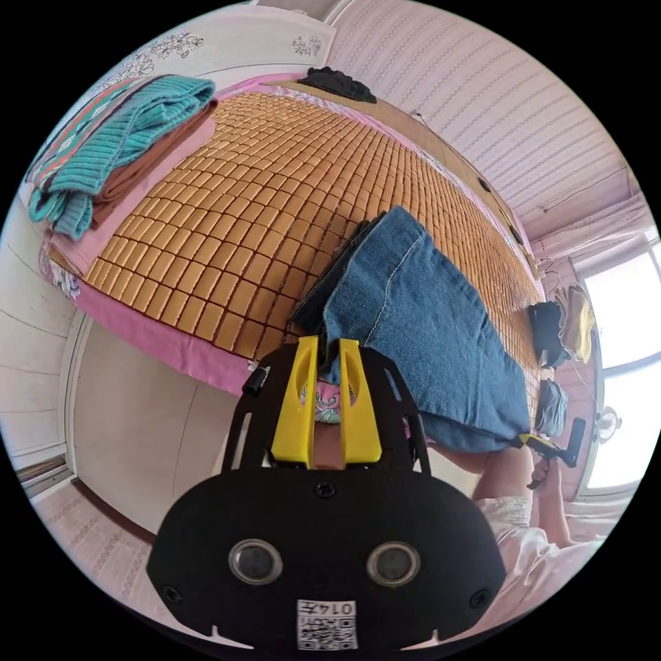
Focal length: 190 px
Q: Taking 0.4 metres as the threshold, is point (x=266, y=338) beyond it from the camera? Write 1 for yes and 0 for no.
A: 0
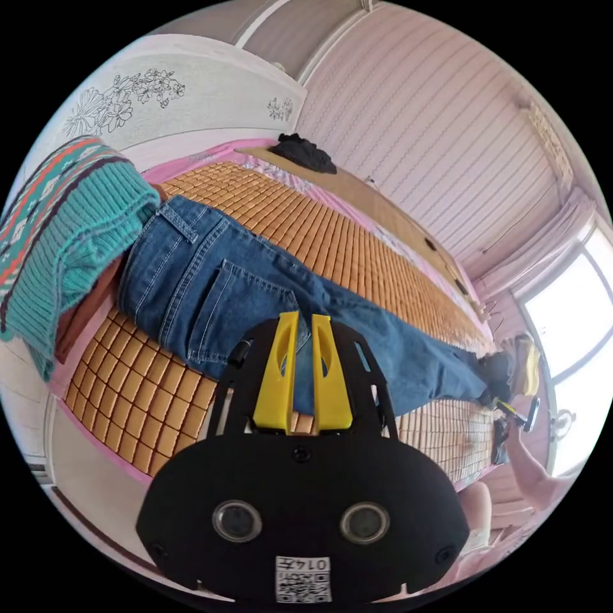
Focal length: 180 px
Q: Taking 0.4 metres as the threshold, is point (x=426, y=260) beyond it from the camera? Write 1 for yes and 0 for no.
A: 1
